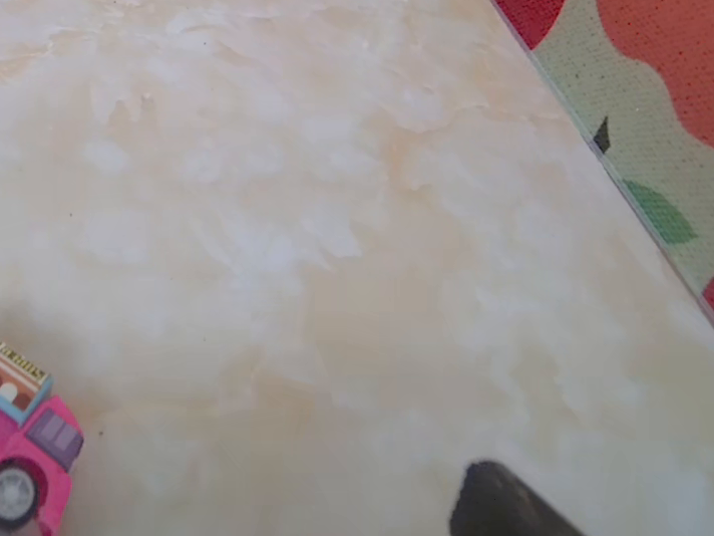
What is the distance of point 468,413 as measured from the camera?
0.226 metres

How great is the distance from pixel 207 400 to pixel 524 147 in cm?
17.5

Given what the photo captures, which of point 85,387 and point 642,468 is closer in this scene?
point 85,387

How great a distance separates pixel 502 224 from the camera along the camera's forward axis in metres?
0.276

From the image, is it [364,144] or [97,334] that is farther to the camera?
[364,144]

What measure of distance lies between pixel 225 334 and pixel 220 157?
0.066m

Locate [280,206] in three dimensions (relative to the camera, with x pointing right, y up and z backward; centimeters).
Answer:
(-2.6, 2.0, -24.0)

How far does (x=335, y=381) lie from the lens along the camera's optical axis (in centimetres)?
21.2

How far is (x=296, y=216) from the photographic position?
9.46 inches

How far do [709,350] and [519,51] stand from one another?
0.456 ft

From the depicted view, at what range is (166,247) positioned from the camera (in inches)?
8.35

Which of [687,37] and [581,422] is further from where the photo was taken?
[687,37]

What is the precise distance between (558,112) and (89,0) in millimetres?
207

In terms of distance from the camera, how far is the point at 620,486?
233 millimetres

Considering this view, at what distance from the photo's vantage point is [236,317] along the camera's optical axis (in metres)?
0.209

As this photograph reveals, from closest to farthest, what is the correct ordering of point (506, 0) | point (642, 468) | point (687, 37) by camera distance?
1. point (642, 468)
2. point (687, 37)
3. point (506, 0)

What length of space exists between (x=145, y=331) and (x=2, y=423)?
0.059 m

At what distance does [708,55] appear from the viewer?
1.157 ft

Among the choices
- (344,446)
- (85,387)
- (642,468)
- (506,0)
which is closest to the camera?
(85,387)

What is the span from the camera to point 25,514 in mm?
133

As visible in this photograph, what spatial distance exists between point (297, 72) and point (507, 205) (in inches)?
3.59

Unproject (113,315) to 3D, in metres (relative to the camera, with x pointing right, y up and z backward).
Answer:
(-0.069, -0.014, -0.192)

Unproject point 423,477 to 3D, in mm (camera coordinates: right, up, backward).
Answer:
(14, -50, -209)
